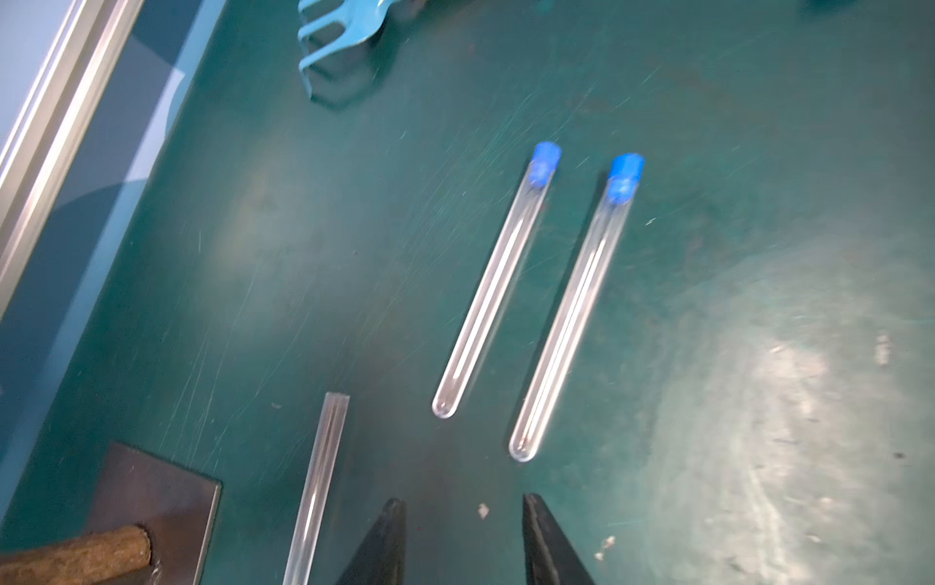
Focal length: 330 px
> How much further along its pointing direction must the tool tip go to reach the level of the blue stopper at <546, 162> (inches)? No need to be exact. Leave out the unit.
6
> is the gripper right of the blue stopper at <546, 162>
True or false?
false
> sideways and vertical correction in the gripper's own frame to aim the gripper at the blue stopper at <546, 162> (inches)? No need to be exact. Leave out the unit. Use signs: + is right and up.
2, 3
